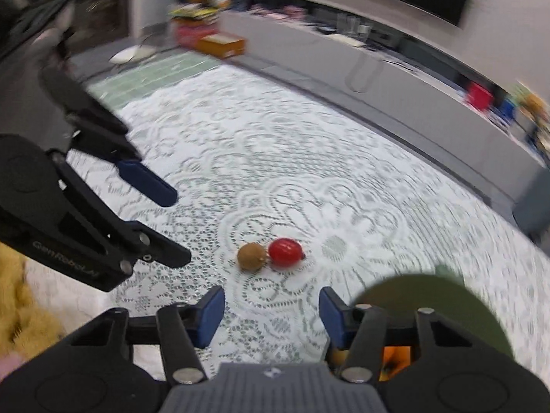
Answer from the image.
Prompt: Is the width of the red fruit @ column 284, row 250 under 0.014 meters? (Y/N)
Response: N.

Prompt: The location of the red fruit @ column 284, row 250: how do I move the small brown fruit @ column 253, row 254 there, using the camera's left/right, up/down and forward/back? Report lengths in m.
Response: Right: 0.031 meters, then up: 0.003 meters, then forward: 0.004 meters.

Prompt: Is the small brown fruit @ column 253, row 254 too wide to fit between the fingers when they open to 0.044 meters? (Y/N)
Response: N.

